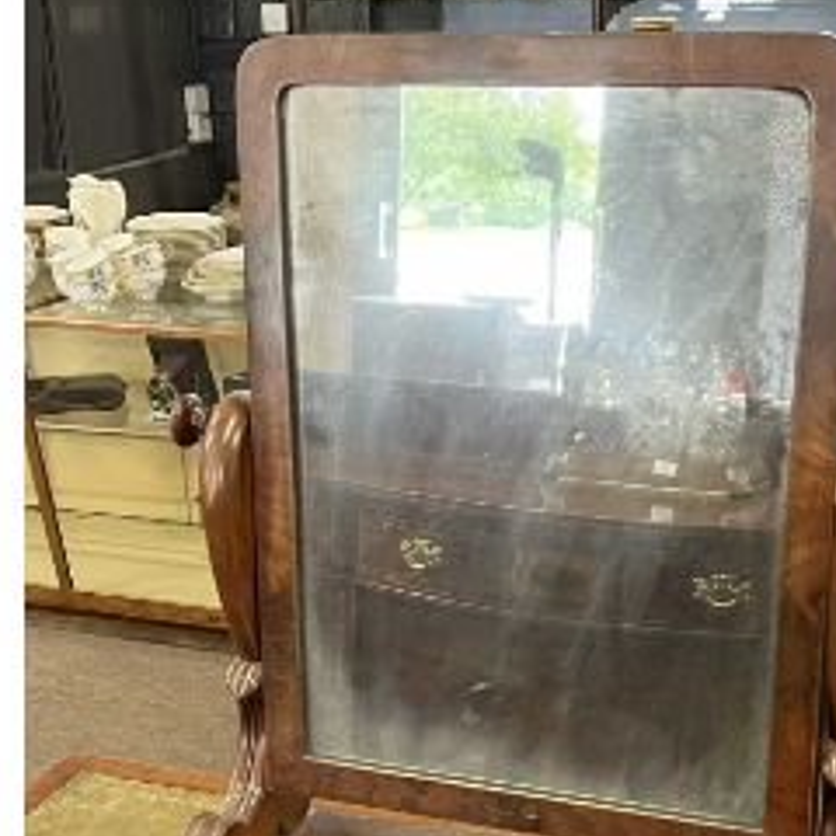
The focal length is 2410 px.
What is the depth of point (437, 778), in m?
1.669
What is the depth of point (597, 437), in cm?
156.8
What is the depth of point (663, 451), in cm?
154.9
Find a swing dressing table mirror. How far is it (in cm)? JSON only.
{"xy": [555, 642], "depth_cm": 162.2}
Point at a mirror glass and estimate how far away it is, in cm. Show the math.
Position in the image: (548, 433)
Edge pixels: (534, 92), (555, 795)
Size in pixels = √((555 − 534)² + (795 − 92)²) = 703 px
Real size ≈ 46.2 cm
Distance = focal length × real size / size in pixels = 2410 × 46.2 / 703 = 158.4 cm
